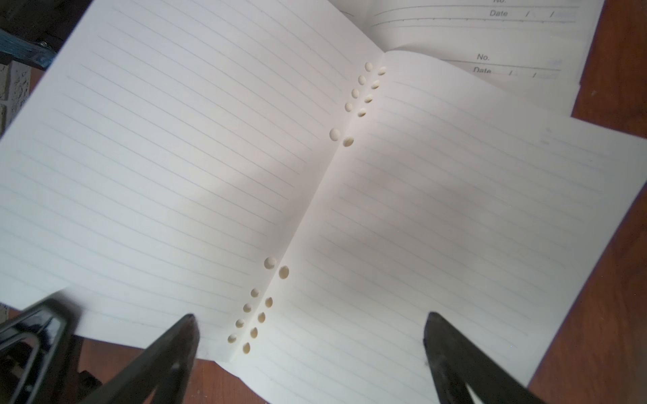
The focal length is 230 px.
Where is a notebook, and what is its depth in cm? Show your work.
Location: (288, 182)
Endpoints: (233, 373), (372, 42)
Span in pixels = sqrt((372 - 233)^2 + (373 - 42)^2) = 359 px
True span ≈ 26.9 cm
Distance = focal length * true span / span in pixels = 230 * 26.9 / 359 = 17.2 cm
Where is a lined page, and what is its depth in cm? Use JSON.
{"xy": [475, 197], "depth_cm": 13.9}
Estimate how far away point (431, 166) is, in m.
0.148
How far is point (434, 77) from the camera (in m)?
0.151
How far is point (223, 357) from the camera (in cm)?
18.6
